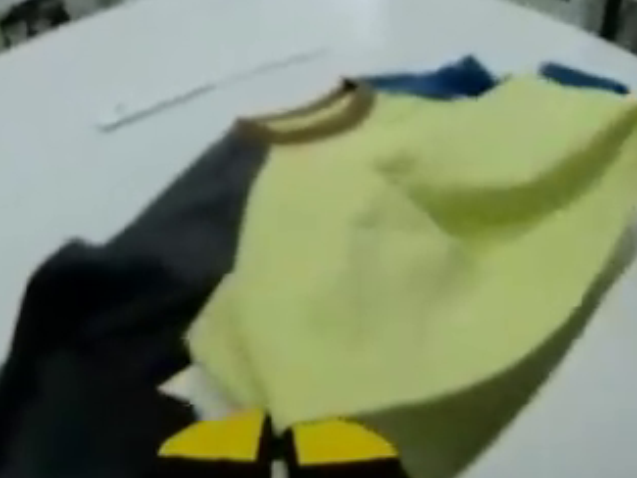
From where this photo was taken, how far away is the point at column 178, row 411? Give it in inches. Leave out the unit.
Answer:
7.3
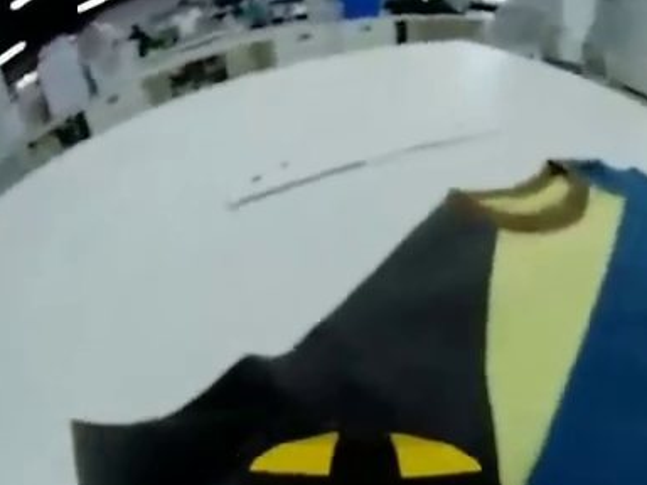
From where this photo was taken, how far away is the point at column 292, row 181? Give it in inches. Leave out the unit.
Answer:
12.4
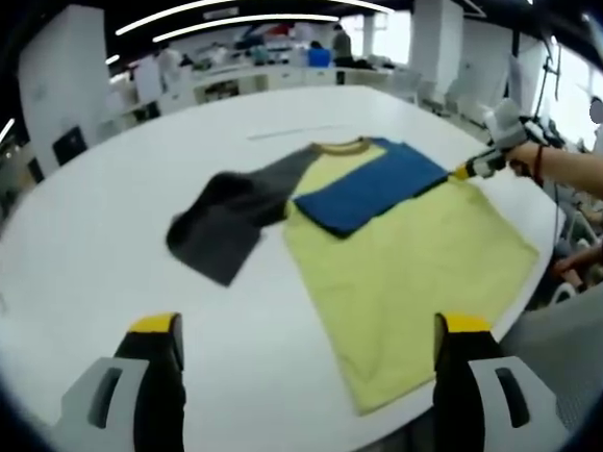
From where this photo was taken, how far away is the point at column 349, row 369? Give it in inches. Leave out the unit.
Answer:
6.3
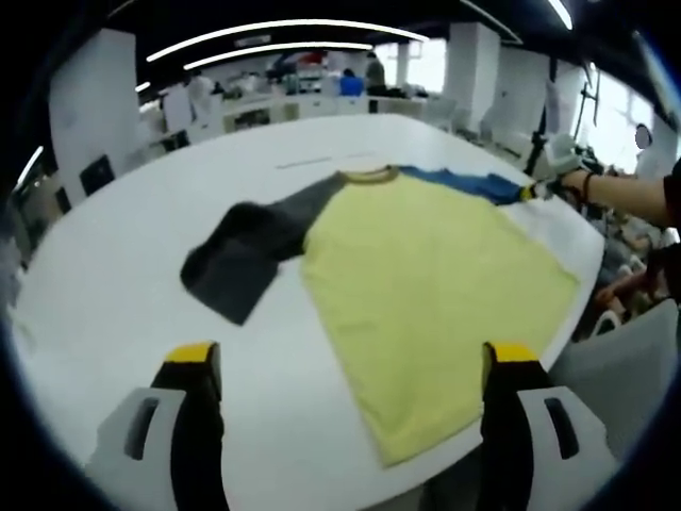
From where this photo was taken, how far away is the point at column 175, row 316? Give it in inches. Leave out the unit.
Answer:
7.6
